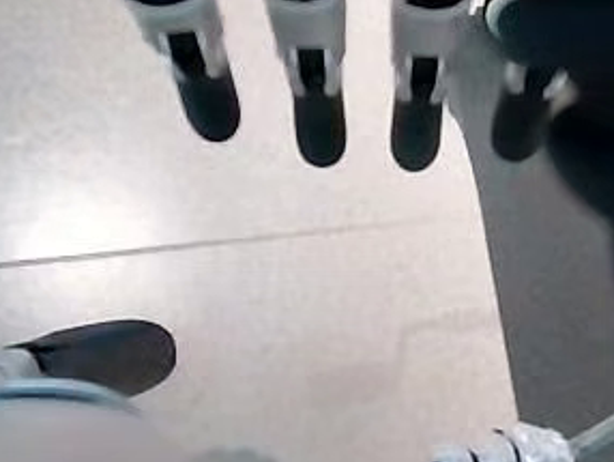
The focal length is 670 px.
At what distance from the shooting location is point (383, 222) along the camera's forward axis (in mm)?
718

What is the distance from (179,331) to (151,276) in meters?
0.057

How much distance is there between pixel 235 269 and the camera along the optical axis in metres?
0.668

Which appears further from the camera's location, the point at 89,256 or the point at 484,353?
the point at 484,353

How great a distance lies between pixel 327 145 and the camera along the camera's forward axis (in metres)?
0.220

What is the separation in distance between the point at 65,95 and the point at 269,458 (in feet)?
1.239

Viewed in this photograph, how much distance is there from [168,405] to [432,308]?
0.935 ft

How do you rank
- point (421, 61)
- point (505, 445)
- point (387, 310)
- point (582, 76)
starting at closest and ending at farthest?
point (582, 76)
point (421, 61)
point (505, 445)
point (387, 310)

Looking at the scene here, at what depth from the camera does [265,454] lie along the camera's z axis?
0.617 metres

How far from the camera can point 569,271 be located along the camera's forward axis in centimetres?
75.6

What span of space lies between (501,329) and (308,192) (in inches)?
9.98

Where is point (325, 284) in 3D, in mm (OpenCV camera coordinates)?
(17, 54, 684)

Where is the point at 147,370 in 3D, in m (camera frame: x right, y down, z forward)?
(-0.137, 0.120, 0.583)

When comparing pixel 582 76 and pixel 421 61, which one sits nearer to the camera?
pixel 582 76

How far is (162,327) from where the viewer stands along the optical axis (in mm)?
632

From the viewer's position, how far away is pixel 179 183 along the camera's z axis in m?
0.681

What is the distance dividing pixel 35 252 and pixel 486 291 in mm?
441

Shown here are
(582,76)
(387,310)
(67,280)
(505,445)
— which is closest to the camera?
(582,76)

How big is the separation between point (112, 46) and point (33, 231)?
0.628 ft

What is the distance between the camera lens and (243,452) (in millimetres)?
614

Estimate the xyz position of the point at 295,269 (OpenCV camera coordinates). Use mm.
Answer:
(-12, 39, 681)

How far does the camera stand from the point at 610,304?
2.489 ft
